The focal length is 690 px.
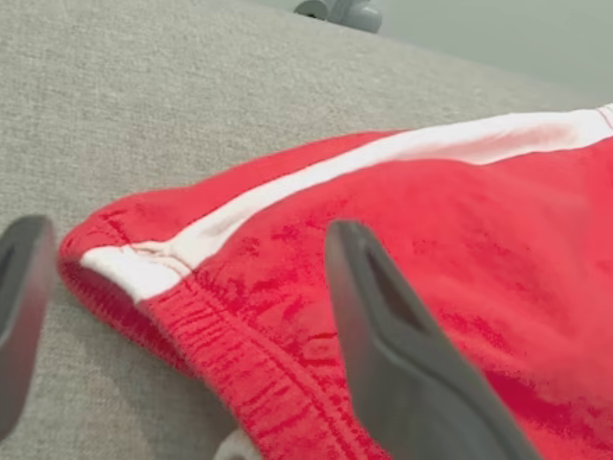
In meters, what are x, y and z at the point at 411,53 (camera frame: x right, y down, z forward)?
(0.058, -0.101, 0.403)

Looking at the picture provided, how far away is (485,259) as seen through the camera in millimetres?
196

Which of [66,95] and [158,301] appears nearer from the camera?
[158,301]

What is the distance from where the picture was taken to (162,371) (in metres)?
0.18

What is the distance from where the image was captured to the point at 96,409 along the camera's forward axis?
0.16 m

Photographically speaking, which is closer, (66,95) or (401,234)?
(401,234)

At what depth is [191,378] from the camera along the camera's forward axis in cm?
18.1

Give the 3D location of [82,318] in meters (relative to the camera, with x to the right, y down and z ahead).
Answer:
(-0.060, 0.024, 0.177)

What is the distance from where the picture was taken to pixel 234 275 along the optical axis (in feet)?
0.54

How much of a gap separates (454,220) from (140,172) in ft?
0.33

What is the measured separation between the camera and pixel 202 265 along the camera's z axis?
0.16 metres

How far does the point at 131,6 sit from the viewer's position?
30.3cm

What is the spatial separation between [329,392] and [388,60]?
26.5 centimetres

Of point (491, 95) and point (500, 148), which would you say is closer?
point (500, 148)

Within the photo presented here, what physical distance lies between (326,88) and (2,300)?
25.3 cm

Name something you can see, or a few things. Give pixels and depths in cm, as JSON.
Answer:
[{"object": "garment", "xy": [532, 280], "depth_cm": 19.4}]

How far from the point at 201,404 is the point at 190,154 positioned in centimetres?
9.6

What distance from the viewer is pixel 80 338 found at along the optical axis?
0.568 ft
